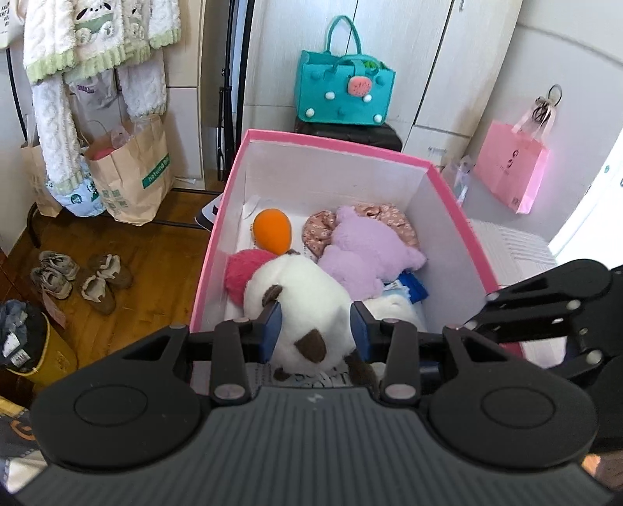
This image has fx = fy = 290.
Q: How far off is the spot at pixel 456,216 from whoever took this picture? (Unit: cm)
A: 24.7 cm
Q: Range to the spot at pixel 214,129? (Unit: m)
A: 1.198 m
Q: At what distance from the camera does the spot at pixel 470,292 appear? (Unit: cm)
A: 21.2 cm
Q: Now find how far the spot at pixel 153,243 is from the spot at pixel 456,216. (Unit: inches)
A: 44.6 in
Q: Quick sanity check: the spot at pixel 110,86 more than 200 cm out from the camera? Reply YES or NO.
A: NO
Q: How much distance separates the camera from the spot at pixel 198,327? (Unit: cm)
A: 13.6 cm
